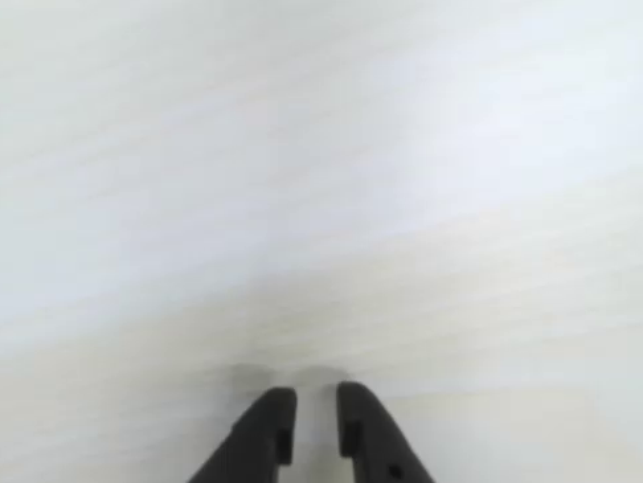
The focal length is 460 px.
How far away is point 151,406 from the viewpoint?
0.12 meters

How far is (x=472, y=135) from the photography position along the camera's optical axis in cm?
12.2

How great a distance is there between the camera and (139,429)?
0.393 ft

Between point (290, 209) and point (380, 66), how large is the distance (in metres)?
0.04

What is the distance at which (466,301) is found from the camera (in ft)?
0.40

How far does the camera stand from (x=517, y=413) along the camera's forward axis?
0.394 feet

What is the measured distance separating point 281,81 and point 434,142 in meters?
0.04

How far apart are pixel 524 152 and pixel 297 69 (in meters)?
0.06

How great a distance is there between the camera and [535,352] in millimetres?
120

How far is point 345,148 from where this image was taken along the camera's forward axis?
122 millimetres

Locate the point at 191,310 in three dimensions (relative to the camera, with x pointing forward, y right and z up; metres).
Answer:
(0.121, -0.035, -0.019)

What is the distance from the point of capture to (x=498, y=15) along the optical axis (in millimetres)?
123

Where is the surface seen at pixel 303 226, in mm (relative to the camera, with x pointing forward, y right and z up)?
(121, -5, 4)

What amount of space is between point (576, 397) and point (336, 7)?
11.3 centimetres

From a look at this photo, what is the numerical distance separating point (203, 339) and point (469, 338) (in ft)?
0.22

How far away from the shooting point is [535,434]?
0.393ft

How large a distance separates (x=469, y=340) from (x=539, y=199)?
0.04 metres

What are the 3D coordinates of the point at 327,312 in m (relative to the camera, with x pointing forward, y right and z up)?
(0.121, 0.001, -0.019)
